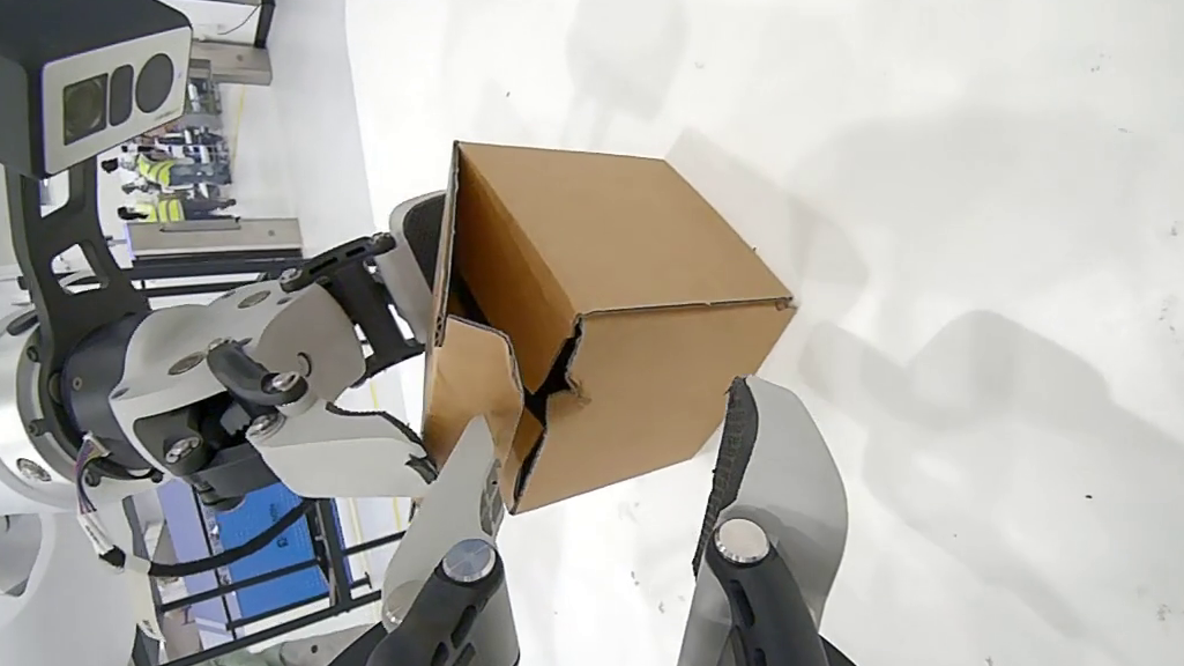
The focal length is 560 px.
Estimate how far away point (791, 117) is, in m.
0.158
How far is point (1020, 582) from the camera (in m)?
0.133
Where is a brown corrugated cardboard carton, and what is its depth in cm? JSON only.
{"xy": [602, 308], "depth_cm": 12.7}
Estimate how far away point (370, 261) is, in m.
0.198
